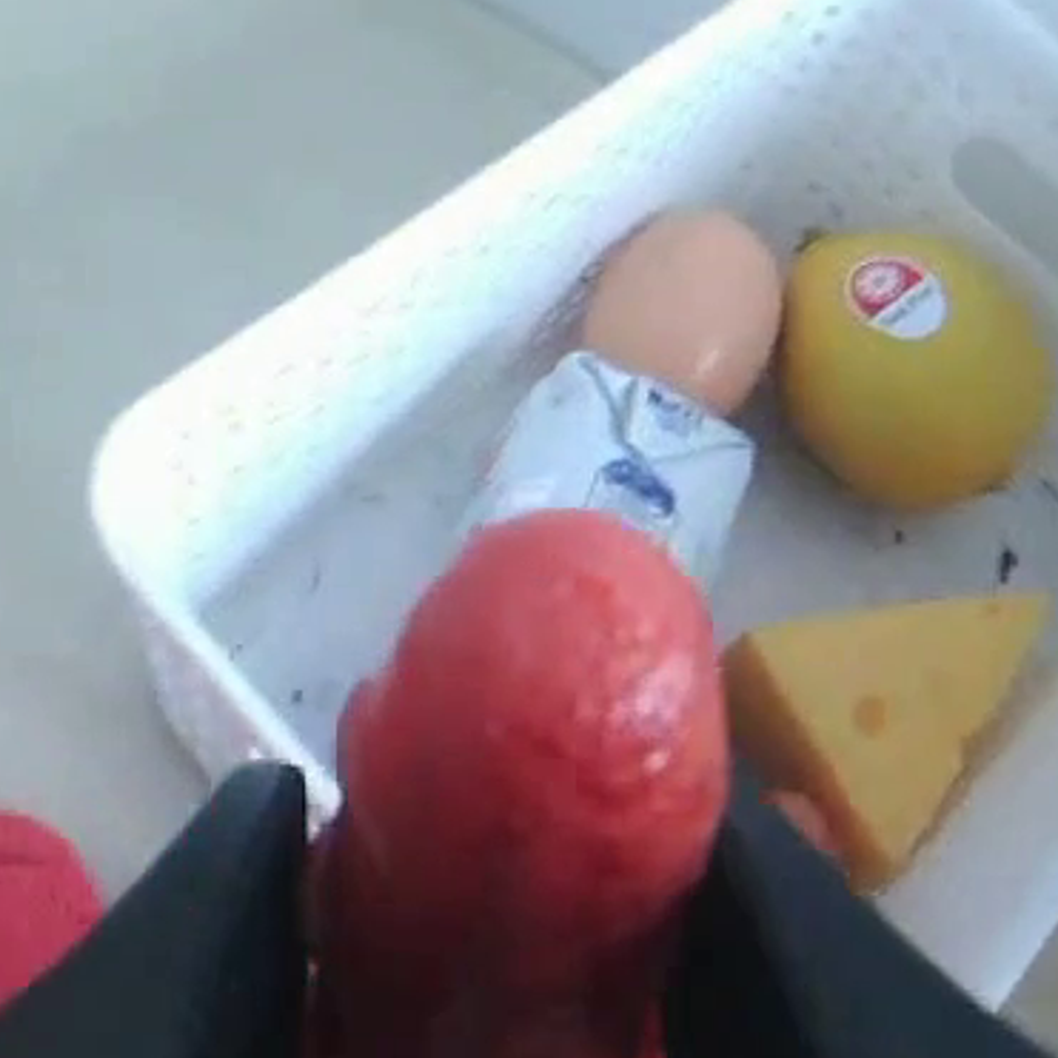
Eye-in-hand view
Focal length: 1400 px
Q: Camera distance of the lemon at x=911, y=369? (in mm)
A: 296
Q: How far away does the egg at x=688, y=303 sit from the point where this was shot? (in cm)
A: 30.1
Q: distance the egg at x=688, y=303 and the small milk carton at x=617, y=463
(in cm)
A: 5.4
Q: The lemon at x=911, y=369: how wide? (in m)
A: 0.057
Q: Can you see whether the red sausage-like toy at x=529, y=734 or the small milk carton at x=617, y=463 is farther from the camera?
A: small milk carton
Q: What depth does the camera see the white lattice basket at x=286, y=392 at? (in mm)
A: 236
